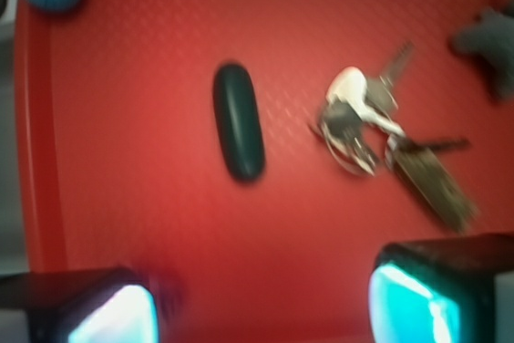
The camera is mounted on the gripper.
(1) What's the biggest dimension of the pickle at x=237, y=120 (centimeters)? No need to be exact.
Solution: 7 cm or so.
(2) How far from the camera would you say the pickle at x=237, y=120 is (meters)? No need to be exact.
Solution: The pickle at x=237, y=120 sits about 0.18 m away.
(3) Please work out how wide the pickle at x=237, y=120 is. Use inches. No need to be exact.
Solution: I'd say 1 in.
